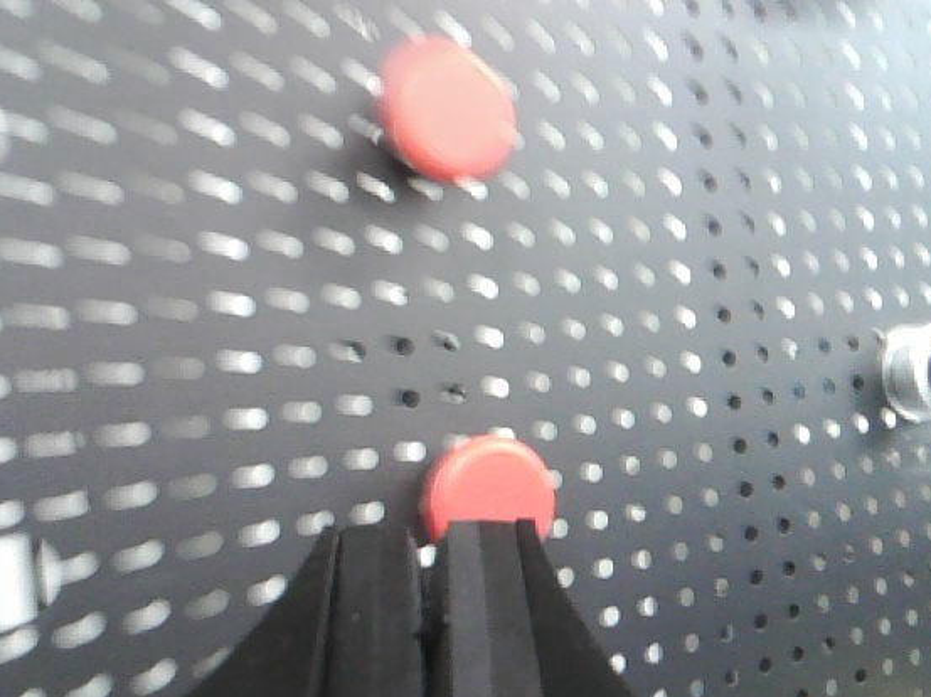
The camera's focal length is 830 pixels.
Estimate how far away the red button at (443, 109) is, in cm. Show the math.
Actual span ≈ 3.9 cm
Endpoints: (379, 109), (514, 109)
Apparent span = 514 − 379 = 135 px
Depth = focal length × actual span ÷ apparent span = 830 × 3.9 ÷ 135 = 24.0 cm
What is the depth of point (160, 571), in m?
0.217
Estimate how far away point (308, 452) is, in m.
0.233
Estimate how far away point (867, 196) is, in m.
0.332
